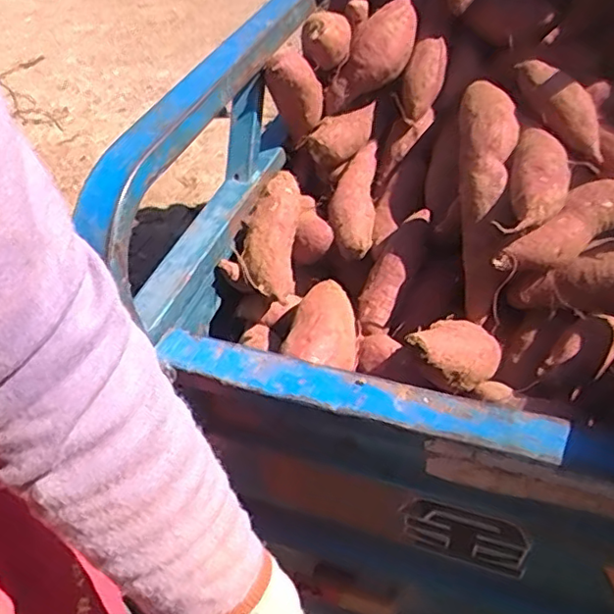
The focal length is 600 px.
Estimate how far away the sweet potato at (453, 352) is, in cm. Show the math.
Endpoints: (406, 342), (499, 342)
Real span ~ 8.0 cm
Apparent span = 499 - 406 = 93 px
Depth = focal length * real span / apparent span = 600 * 8.0 / 93 = 51.6 cm
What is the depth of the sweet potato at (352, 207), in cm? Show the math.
Endpoints: (363, 147), (360, 259)
Real span ~ 12.5 cm
Apparent span = sqrt((363 - 360)**2 + (259 - 147)**2) = 112 px
Depth = focal length * real span / apparent span = 600 * 12.5 / 112 = 67.0 cm
